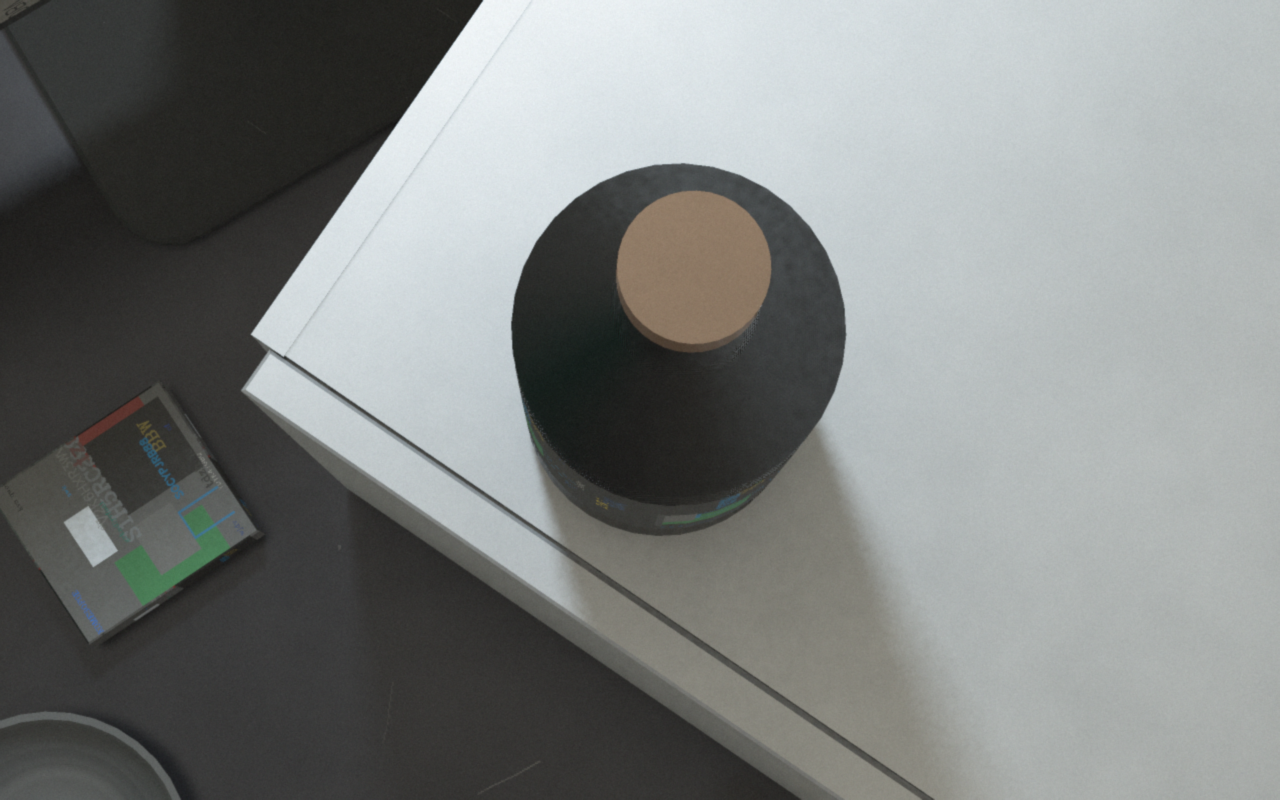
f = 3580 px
how much farther is the surface at <1273, 161> compared to the bottle at pixel <674, 345>
A rough figure will do.
0.3 metres.

Depth reading at the box at pixel <127, 514>? A rough figure will do.
1.4 metres.

Would the surface at <251, 12> be more than 3 metres from the camera in this shot?
No.

What is the distance between the camera and the surface at <1079, 142>? A rough figure will do.
1.0 metres.

What's the depth to the surface at <930, 288>? A rough figure will do.
1.0 metres.

